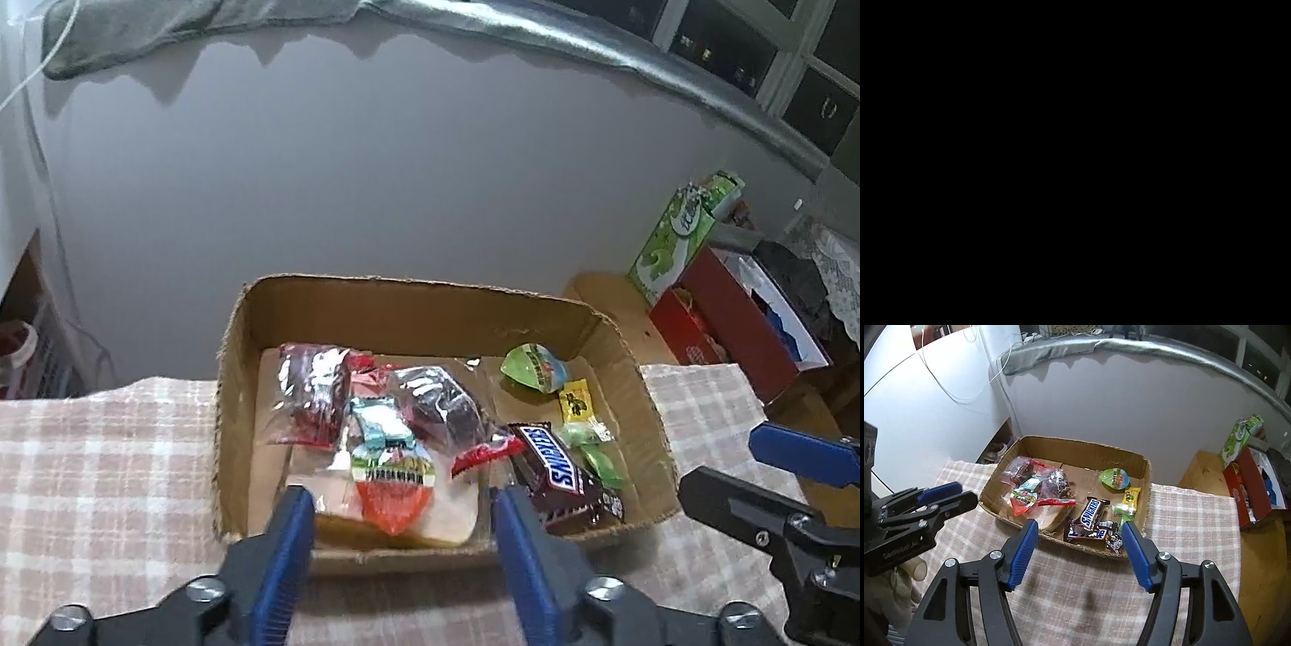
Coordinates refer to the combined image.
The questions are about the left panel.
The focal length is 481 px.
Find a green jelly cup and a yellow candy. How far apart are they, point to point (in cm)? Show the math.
Green jelly cup: at (536, 366), depth ≈ 32.7 cm
Yellow candy: at (577, 402), depth ≈ 33.2 cm
Difference in the image plane ≈ 4.1 cm
Depth difference = 33.2 - 32.7 = 0.5 cm
Distance = √(difference in the image plane² + depth difference²) = √(4.1² + 0.5²) = 4.1 cm
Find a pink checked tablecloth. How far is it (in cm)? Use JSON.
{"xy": [26, 480], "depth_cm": 22.3}
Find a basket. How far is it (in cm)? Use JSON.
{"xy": [18, 354], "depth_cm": 52.3}
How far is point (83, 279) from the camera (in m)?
0.641
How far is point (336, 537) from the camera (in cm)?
22.7
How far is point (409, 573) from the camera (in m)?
0.251
